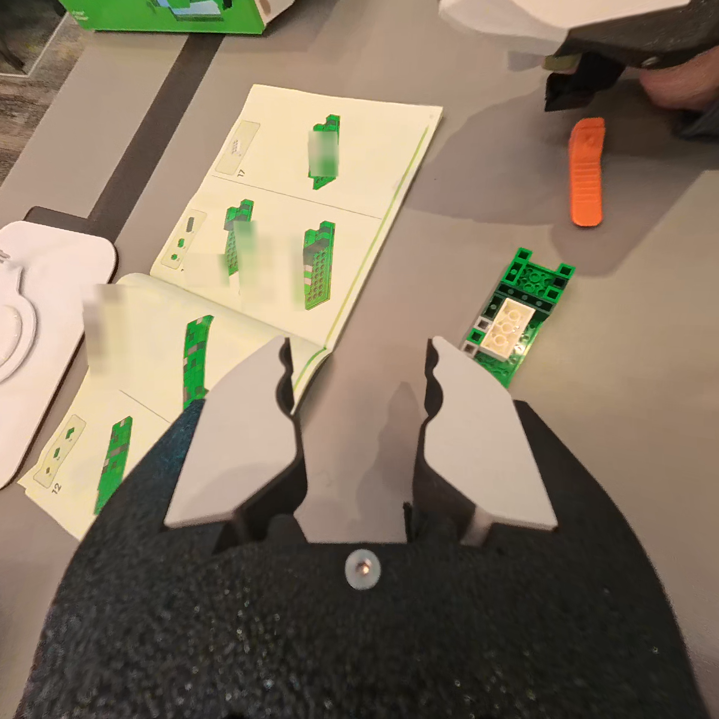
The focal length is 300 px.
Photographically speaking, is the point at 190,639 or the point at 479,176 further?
the point at 479,176

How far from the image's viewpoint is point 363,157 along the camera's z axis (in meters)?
0.23

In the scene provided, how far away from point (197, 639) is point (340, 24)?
0.41 meters

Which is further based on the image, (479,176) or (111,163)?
(111,163)

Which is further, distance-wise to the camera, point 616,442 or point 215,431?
point 616,442

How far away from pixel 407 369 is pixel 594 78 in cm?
17.5

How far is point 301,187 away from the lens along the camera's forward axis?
0.789 ft

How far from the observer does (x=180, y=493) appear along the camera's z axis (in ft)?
0.21

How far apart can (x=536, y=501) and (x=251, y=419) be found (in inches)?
2.82

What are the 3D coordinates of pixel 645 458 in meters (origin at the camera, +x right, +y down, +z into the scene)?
(0.147, 0.051, 0.155)

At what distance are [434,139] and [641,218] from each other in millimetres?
146

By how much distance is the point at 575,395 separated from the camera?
169mm

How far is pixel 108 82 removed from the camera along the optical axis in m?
0.33

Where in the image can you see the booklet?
[311, 218]

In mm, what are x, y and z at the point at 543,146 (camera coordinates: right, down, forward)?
(126, -146, 206)

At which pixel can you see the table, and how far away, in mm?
(599, 434), 162 mm

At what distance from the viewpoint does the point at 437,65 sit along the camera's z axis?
240 mm

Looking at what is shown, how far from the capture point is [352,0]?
277mm

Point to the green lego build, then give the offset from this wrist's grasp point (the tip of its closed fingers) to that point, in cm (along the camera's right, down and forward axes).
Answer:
(513, 315), offset (8.7, -1.6, 2.6)

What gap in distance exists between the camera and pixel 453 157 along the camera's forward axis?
8.64 inches
